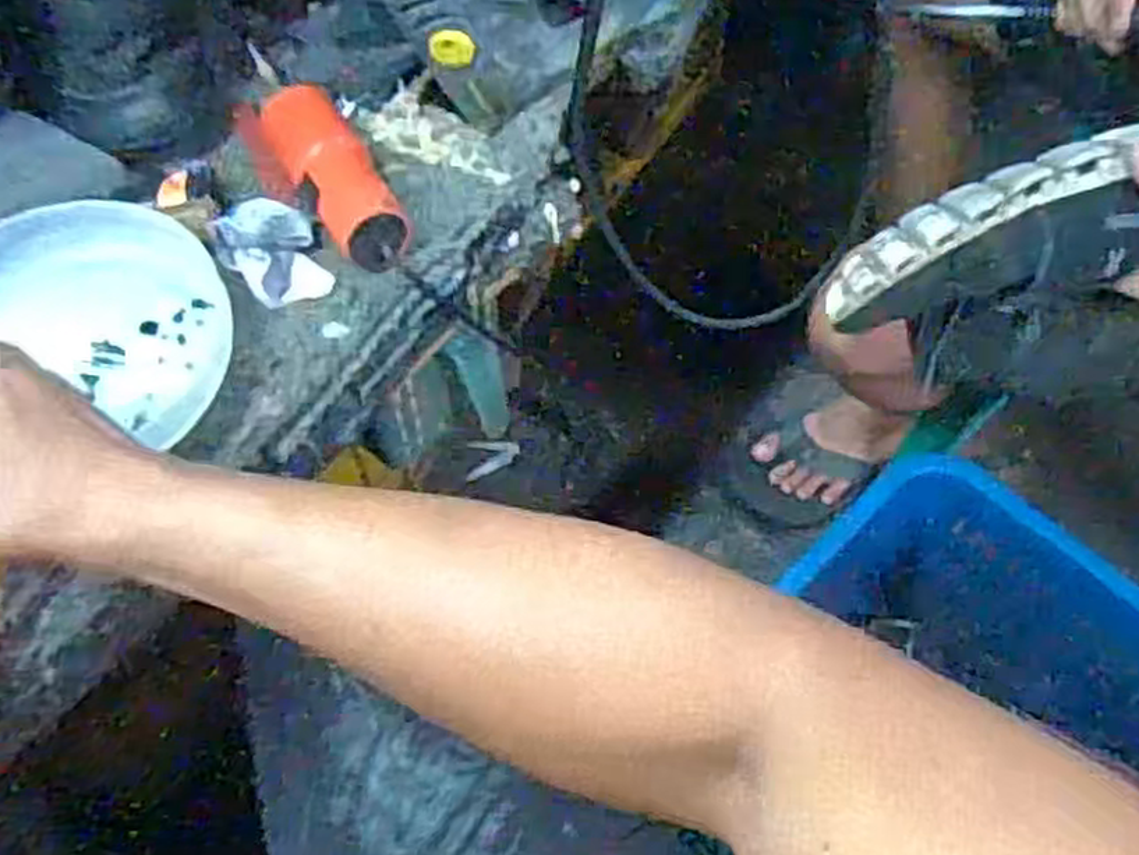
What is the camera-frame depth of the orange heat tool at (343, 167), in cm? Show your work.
Edges: (271, 91), (400, 259)
True size parallel to the image plane ≈ 11.9 cm
Size in pixels = sqrt((400 - 271)^2 + (259 - 91)^2) = 212 px
Focal length ≈ 1010 px
Depth = focal length * true size / size in pixels = 1010 * 11.9 / 212 = 56.7 cm
